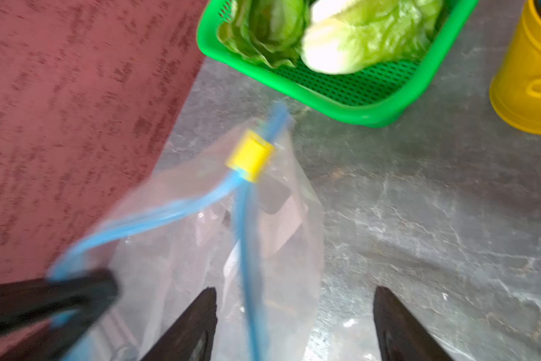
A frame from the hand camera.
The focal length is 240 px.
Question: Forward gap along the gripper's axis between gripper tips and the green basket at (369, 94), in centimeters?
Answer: 26.6cm

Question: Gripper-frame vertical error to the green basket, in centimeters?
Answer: 2.8cm up

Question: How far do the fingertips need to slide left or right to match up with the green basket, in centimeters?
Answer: 10.3cm to the right

